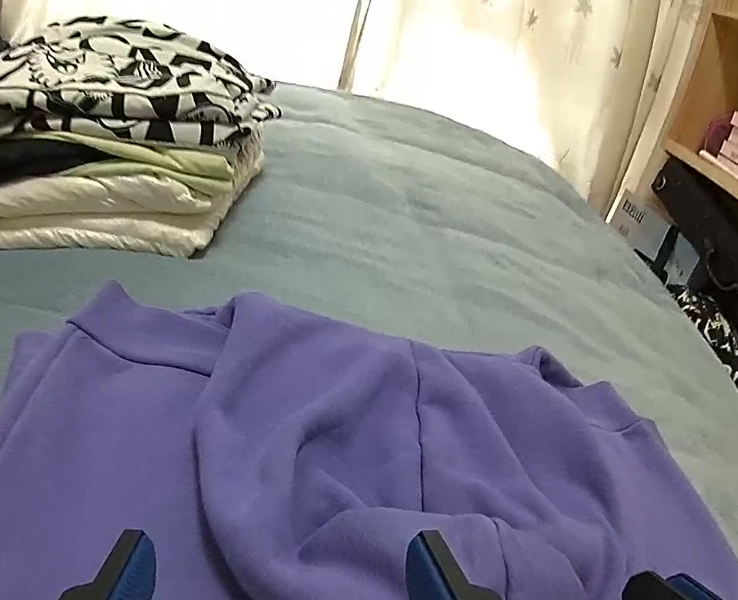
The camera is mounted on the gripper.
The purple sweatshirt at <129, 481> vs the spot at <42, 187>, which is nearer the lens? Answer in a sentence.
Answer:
Pretty sure it's the purple sweatshirt at <129, 481>.
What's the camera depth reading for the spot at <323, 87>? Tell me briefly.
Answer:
Estimated at 1.322 meters.
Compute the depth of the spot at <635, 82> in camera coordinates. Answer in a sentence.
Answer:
The spot at <635, 82> sits about 1.200 meters away.
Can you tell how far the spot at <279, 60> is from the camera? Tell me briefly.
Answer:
Roughly 1.256 meters from the viewpoint.
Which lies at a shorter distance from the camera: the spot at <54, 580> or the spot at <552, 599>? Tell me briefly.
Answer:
Going with the spot at <54, 580>.
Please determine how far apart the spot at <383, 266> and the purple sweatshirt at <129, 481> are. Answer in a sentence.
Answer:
It comes to 0.359 meters.
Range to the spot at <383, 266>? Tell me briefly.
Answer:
0.522 meters or so.
